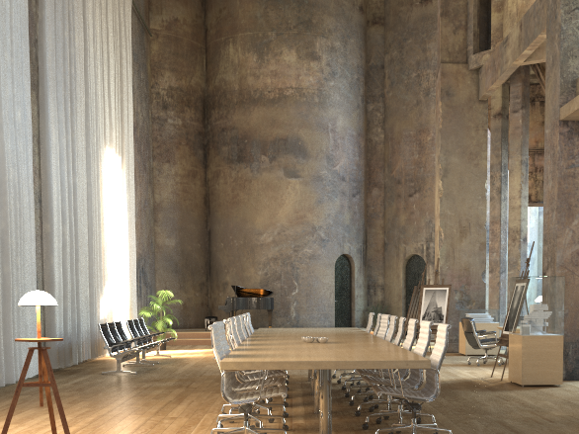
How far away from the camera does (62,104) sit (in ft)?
51.4

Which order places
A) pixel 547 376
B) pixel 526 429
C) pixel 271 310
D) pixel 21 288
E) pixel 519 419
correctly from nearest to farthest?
pixel 526 429
pixel 519 419
pixel 547 376
pixel 21 288
pixel 271 310

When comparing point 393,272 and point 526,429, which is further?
point 393,272

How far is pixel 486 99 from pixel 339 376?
8.87 meters

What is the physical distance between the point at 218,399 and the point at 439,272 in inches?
345

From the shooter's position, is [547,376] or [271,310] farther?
[271,310]

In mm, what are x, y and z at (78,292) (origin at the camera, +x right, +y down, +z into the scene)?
(-3798, 1380, 16143)

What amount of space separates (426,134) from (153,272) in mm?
9149

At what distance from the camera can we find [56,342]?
14.6 m

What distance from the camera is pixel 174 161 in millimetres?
27071

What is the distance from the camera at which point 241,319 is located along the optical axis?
11.4 metres

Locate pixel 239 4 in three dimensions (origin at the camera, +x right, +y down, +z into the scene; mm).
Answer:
(-1390, -6087, 27263)

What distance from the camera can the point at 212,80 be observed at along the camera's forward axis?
2795 cm

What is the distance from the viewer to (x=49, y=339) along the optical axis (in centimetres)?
594

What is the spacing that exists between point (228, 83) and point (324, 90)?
287cm

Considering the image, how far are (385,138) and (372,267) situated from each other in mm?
4079

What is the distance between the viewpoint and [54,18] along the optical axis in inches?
620

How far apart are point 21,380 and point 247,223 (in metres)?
20.7

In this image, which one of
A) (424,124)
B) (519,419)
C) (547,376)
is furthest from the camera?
(424,124)

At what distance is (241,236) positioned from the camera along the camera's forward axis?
26.6 m

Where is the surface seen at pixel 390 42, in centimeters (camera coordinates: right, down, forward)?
(320, -537, 2835)

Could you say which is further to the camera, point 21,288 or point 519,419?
point 21,288

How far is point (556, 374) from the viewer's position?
1170 centimetres
